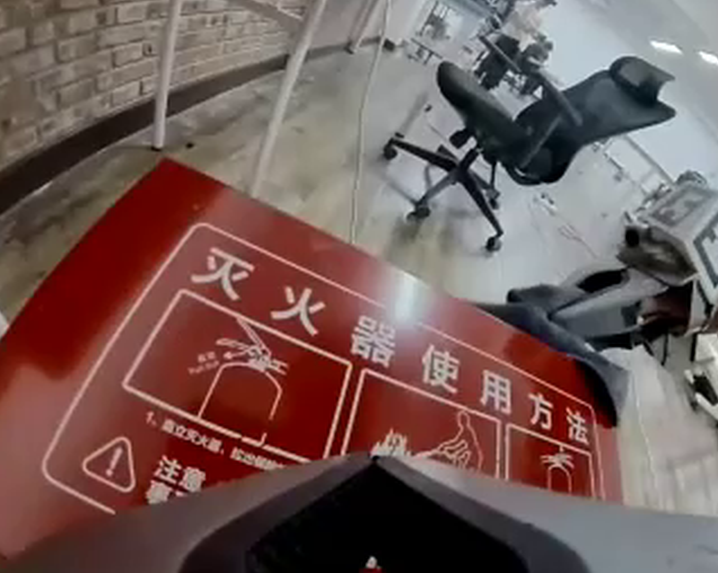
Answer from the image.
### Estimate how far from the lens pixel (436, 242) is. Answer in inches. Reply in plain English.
Looking through the camera, pixel (436, 242) is about 50 in away.

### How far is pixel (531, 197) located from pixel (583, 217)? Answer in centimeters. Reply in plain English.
A straight line from pixel (531, 197) to pixel (583, 217) would be 82 cm long.

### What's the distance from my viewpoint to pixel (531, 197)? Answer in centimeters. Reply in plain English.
Measured from the camera, pixel (531, 197) is 215 cm away.

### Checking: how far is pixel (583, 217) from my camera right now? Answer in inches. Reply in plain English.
Looking through the camera, pixel (583, 217) is about 100 in away.

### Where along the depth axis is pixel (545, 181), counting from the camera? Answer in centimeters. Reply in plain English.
The range from the camera to pixel (545, 181) is 125 cm.

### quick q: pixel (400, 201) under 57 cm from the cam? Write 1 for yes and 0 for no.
0

